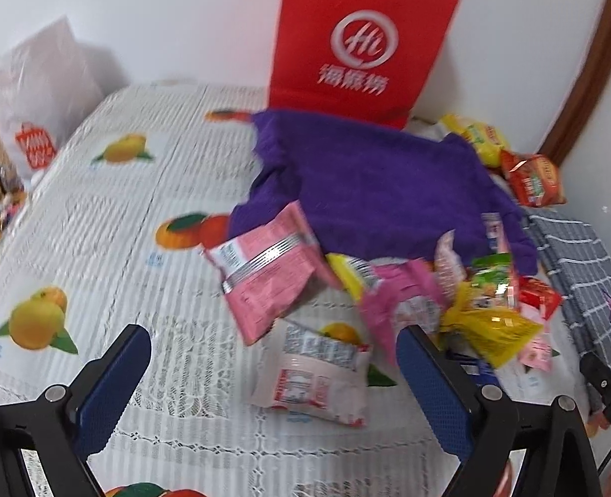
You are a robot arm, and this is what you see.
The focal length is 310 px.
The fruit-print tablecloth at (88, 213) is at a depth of 255 millimeters.
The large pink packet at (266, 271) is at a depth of 215 millimeters.
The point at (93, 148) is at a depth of 317 millimeters.
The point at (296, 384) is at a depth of 191 millimeters.
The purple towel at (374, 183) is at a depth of 367 millimeters.
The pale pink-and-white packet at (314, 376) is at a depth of 197 millimeters.
